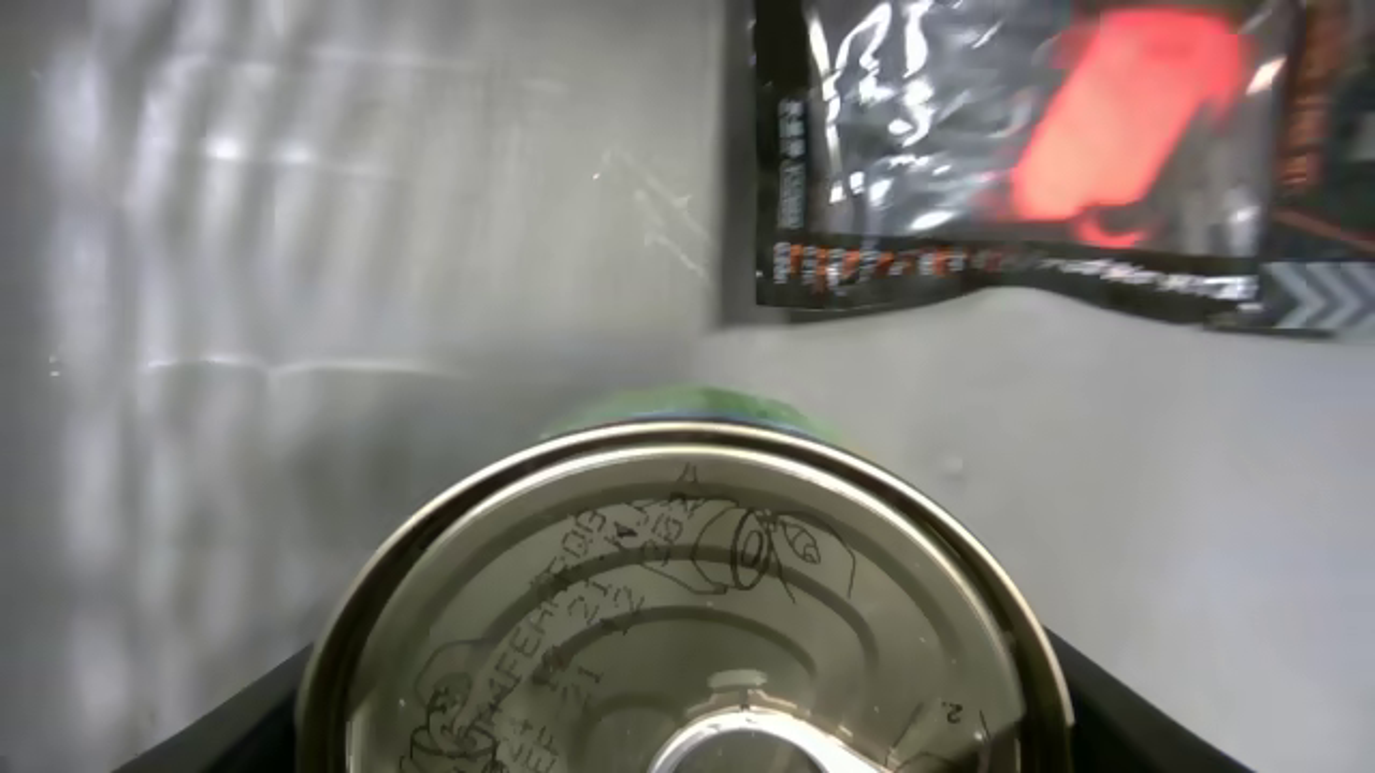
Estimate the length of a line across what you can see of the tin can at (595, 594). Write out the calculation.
True span ≈ 6.4 cm
Edge pixels: (349, 594), (1019, 594)
Span in pixels = 1019 − 349 = 670 px
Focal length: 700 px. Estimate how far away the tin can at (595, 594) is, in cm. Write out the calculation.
Distance = focal length × true span / span in pixels = 700 × 6.4 / 670 = 6.7 cm
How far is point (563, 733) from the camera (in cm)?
6.8
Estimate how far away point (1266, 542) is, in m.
0.164
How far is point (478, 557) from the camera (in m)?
0.067
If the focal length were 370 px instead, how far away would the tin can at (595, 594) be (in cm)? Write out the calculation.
Distance = focal length × true span / span in pixels = 370 × 6.4 / 670 = 3.5 cm
